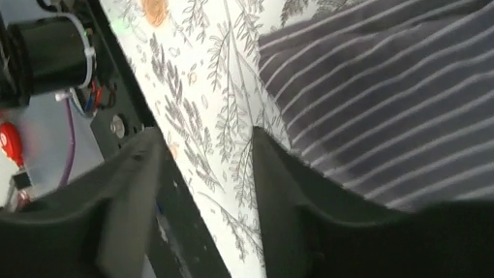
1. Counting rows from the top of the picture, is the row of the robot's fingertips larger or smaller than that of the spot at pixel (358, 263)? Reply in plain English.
The row number is smaller for the robot's fingertips.
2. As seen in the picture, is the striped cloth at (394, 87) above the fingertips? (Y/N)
Y.
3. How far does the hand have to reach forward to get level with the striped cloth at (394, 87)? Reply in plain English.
Along the gripper's pointing direction, the striped cloth at (394, 87) lies ahead of the fingertips by 0.2 inches.
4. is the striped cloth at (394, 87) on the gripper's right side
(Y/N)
Y.
